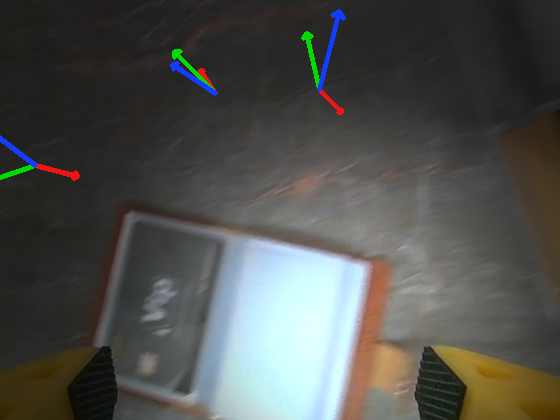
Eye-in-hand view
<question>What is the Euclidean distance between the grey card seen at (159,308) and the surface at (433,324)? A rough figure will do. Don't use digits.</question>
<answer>fifteen centimetres</answer>
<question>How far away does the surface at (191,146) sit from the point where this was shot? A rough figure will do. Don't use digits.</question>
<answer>twenty-nine centimetres</answer>
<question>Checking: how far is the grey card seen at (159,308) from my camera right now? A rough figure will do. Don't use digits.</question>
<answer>twenty-seven centimetres</answer>
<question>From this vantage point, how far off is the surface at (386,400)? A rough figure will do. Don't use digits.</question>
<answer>twenty-five centimetres</answer>
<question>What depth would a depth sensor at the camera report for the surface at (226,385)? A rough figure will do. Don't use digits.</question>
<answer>twenty-six centimetres</answer>
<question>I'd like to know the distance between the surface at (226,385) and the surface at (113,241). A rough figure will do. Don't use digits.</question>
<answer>eleven centimetres</answer>
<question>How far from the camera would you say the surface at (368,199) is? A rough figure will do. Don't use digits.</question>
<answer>twenty-six centimetres</answer>
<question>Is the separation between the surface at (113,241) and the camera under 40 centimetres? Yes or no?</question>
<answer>yes</answer>
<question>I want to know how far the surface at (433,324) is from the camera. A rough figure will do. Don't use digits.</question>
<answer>twenty-five centimetres</answer>
